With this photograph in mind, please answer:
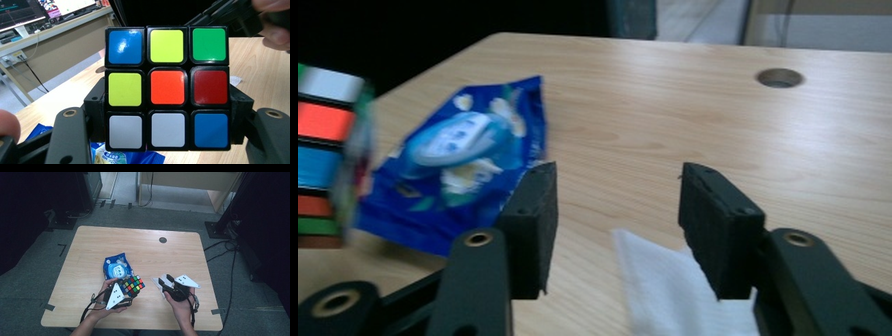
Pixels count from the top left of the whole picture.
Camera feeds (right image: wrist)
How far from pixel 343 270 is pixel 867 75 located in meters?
0.544

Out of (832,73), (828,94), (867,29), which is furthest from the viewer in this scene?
(867,29)

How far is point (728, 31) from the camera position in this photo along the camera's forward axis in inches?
78.15

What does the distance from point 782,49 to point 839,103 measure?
13.6 cm

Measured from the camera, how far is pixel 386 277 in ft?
0.773

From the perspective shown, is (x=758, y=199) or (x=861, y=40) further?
(x=861, y=40)

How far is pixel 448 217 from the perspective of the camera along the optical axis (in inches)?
9.23

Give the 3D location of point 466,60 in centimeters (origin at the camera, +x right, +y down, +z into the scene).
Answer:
(-23.4, -19.7, 55.7)

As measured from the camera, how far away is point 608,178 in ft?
0.914

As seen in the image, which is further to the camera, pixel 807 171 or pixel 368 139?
pixel 807 171

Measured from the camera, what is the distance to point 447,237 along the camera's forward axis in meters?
0.221

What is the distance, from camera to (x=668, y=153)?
0.953ft

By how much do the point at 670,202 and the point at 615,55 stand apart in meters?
0.305

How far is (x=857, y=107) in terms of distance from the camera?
0.973ft

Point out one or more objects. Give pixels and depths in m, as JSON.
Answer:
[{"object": "tissue", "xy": [675, 295], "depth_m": 0.186}]

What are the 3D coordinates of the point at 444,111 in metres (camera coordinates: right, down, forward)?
(-0.169, -0.064, 0.343)

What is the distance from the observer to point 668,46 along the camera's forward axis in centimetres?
46.5

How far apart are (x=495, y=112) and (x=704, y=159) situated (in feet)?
0.726
